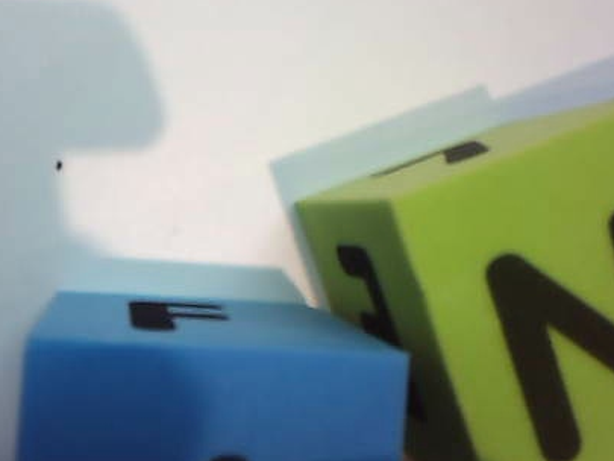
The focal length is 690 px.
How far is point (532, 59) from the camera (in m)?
0.148
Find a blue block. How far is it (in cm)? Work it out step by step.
Pixel: (211, 445)
Edges: (20, 439), (399, 456)
Apparent size = √((399 - 20)² + (456 - 439)²) = 379 px
Real size ≈ 4.9 cm
Depth = focal length · real size / apparent size = 690 · 4.9 / 379 = 8.9 cm
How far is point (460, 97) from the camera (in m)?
0.146
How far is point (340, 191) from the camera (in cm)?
12.6
